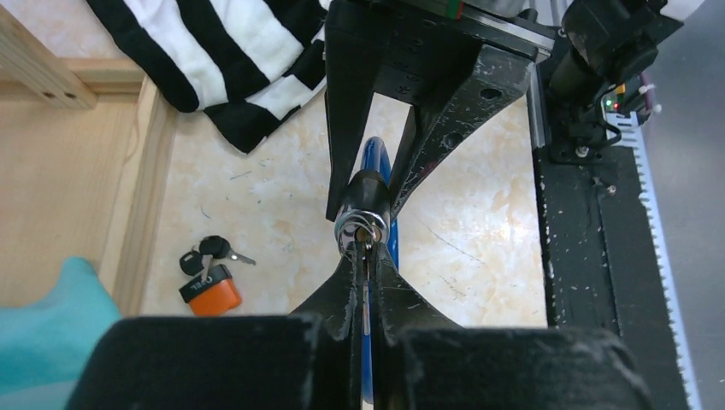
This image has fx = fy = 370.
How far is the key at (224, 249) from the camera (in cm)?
36.3
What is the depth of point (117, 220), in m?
0.334
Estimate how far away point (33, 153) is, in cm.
40.5
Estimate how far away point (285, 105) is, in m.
0.418
